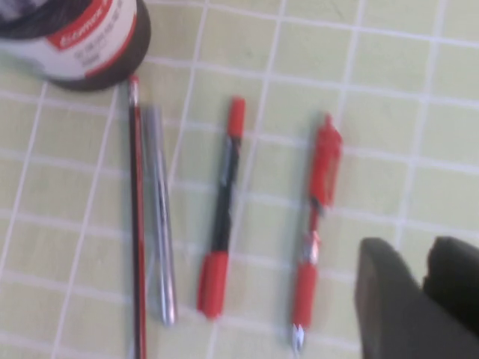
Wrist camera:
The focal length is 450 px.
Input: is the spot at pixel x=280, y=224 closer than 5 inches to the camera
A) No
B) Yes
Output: A
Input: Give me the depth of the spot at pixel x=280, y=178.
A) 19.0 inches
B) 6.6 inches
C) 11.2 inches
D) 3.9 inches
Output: C
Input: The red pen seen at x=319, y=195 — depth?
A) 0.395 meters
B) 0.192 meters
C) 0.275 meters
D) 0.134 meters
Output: C
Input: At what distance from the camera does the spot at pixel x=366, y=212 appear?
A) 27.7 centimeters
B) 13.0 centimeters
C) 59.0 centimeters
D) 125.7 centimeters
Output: A
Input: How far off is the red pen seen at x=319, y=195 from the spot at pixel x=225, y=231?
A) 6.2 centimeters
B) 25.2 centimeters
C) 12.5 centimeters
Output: A
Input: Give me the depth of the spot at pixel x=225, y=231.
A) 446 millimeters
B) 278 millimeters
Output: B
